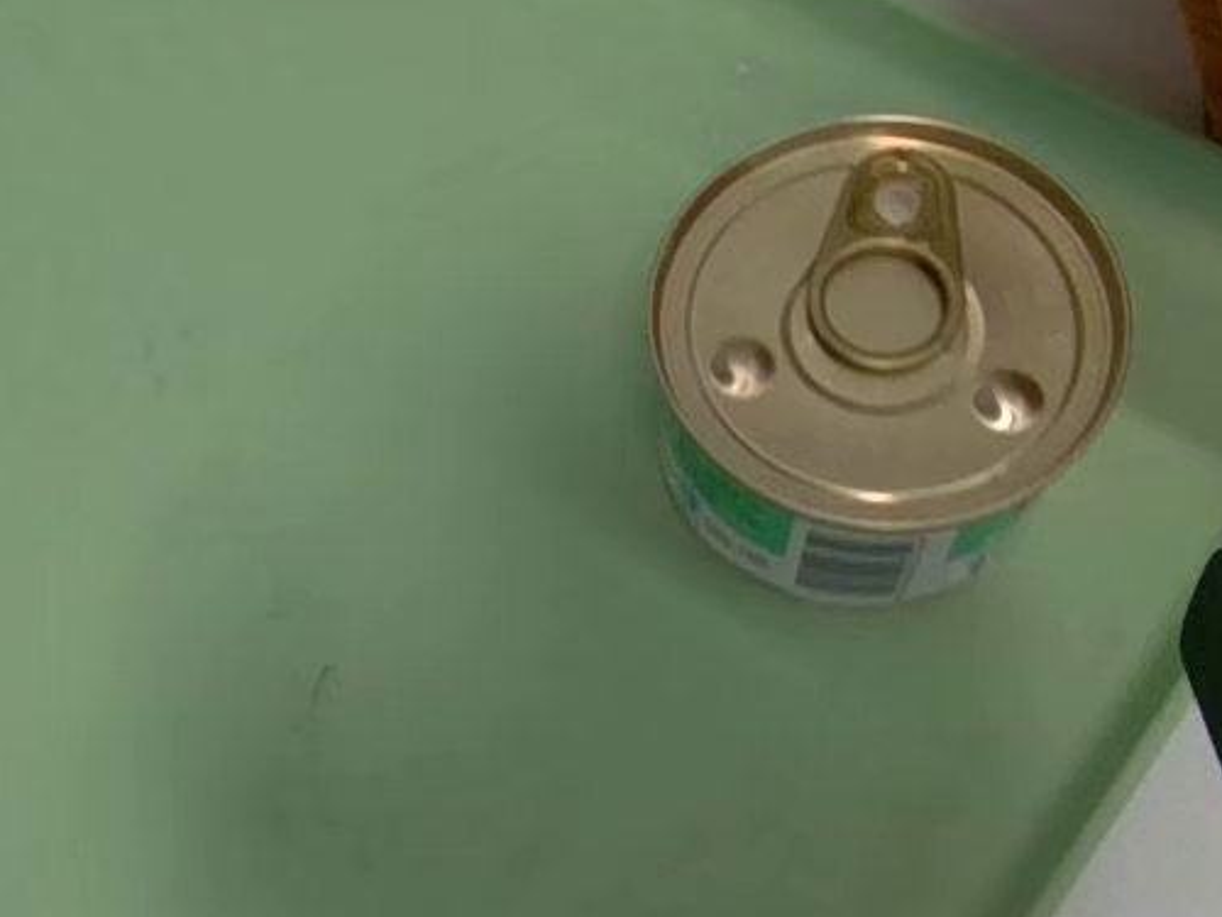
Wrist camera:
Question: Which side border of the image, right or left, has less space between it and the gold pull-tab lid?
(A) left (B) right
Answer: (B) right

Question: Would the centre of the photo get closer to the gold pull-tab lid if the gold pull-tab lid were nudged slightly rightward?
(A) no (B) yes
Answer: (A) no

